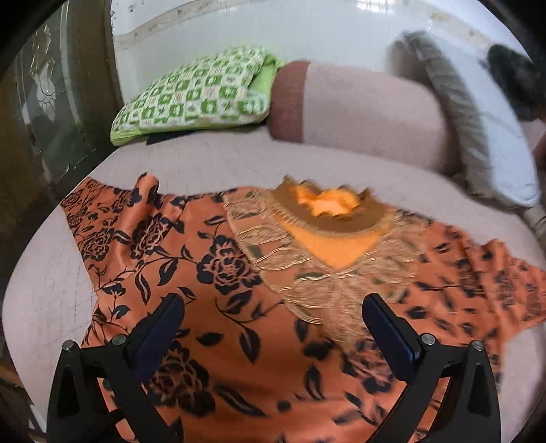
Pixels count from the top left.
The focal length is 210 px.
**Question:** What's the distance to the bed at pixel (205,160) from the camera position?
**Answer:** It's roughly 32.2 centimeters from the lens.

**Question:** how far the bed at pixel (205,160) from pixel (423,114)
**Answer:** It's about 46.0 centimeters.

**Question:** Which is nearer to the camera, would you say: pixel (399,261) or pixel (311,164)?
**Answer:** Closer: pixel (399,261)

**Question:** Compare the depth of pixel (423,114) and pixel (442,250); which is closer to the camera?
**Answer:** Going with pixel (442,250).

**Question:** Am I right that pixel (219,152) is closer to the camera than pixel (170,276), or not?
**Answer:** nope

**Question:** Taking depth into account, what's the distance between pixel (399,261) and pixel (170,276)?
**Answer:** ~20.0 centimeters

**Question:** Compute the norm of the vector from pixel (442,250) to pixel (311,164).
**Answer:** Looks like 22.5 centimeters.

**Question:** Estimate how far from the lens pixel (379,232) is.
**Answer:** Estimated at 17.6 centimeters.

